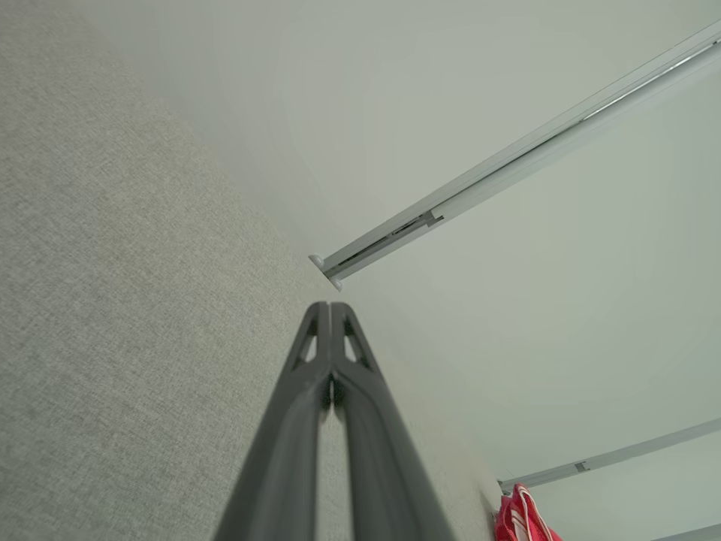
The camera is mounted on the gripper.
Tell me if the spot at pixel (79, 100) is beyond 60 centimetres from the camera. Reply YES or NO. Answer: NO
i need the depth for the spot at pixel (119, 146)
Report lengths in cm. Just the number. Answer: 26.0
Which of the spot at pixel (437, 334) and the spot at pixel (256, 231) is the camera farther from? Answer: spot at pixel (437, 334)
